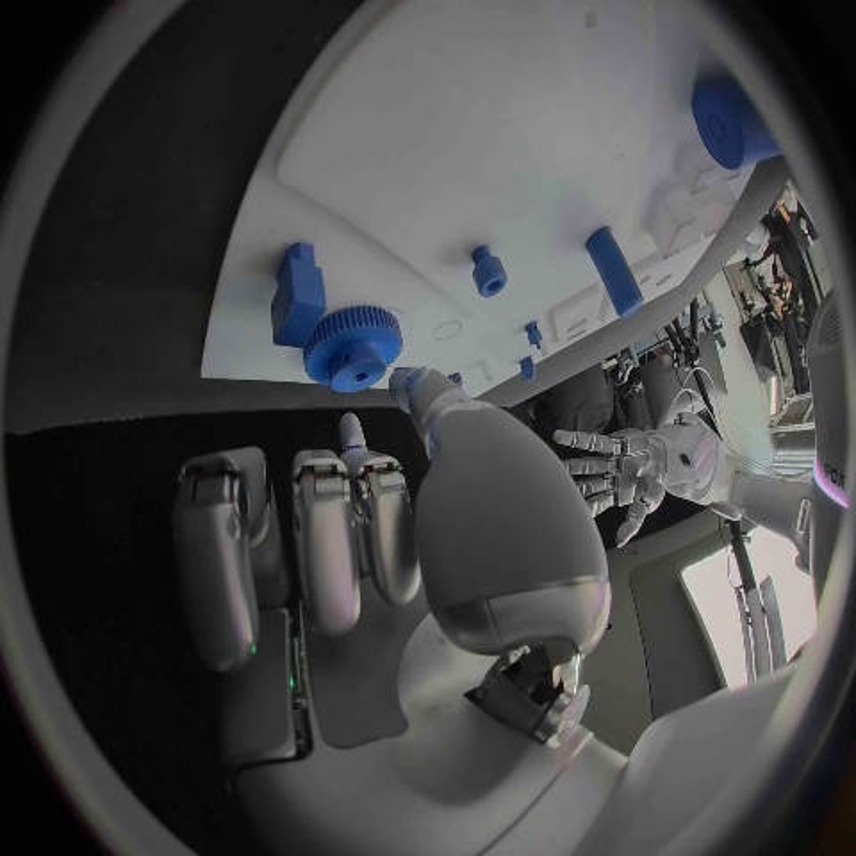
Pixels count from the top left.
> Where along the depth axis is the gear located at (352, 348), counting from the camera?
12.1 centimetres.
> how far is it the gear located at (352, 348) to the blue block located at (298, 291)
5.7 centimetres.
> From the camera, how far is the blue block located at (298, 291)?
6.4 centimetres.
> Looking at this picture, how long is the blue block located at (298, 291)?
3.0 centimetres.
